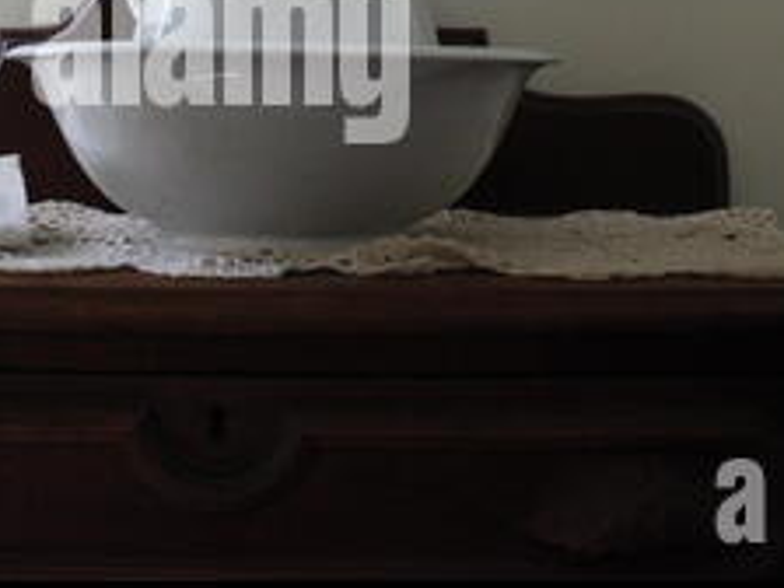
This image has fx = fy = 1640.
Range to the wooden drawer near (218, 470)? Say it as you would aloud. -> one hundred two centimetres
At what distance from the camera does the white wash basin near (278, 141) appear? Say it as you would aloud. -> one hundred six centimetres
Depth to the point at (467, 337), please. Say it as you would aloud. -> one hundred two centimetres
